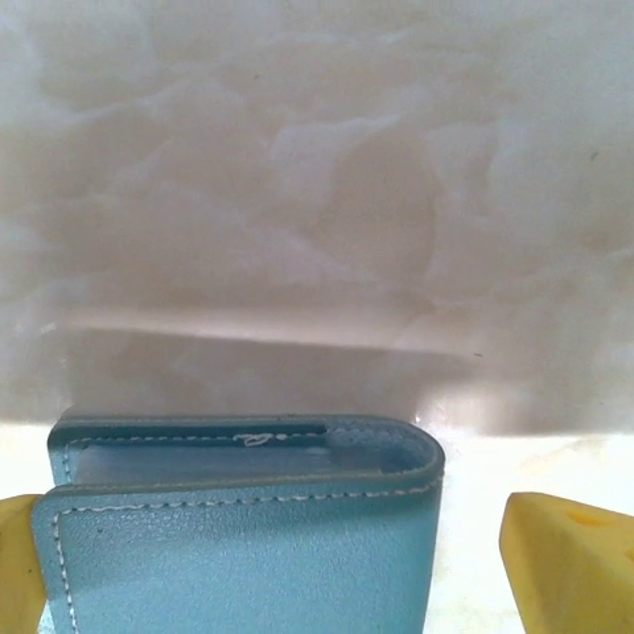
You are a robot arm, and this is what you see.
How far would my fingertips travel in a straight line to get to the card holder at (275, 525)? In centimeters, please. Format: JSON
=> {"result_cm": 0.7}
